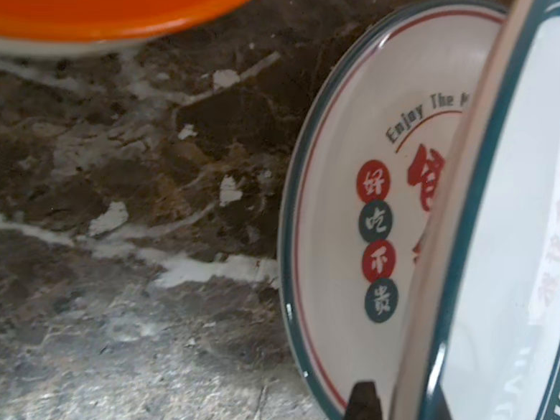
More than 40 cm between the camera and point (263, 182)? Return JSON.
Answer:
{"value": false}
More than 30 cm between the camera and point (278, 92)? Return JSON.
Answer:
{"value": false}
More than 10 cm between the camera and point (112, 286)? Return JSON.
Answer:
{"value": true}
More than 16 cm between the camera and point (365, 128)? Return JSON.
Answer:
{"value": true}
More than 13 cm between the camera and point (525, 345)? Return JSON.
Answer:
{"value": true}
